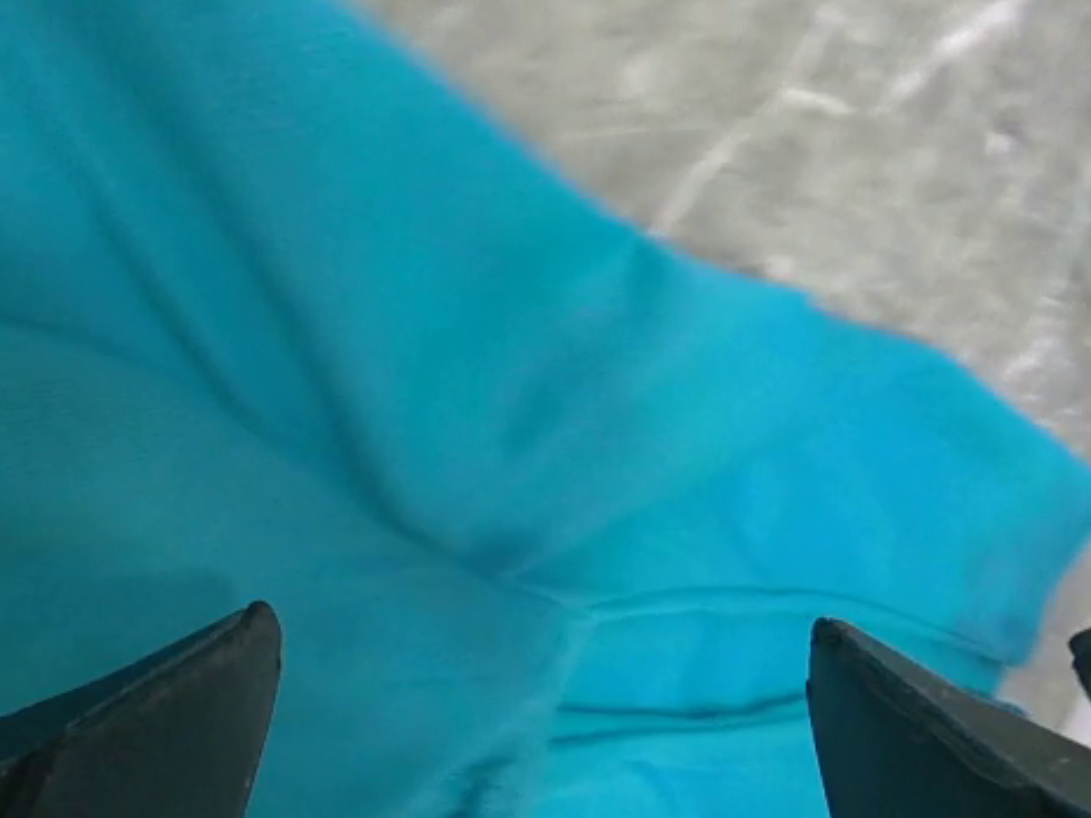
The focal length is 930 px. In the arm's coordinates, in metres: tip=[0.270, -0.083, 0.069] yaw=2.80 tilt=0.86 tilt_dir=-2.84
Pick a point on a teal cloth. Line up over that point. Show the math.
Teal cloth: at (215, 319)
Going straight down, the gripper lands at: (376, 536)
Error right in the image ≈ -0.023 m
Error up in the image ≈ 0.045 m
Image right, in the arm's axes = (cos(yaw), sin(yaw)) = (cos(2.80), sin(2.80)) = (-0.942, 0.335)
Image up, in the arm's axes = (-sin(yaw), cos(yaw)) = (-0.335, -0.942)
Move = error right × image right + error up × image up = -0.023 × (-0.942, 0.335) + 0.045 × (-0.335, -0.942) = (0.007, -0.050) m
Target = tip + move = (0.270, -0.083) + (0.007, -0.050) = (0.277, -0.133) m
Distance to move = √(0.007² + (-0.050)²) = 0.050 m
Lined up before the move (within 0.02 m)? 0.050 ≥ 0.02, so no
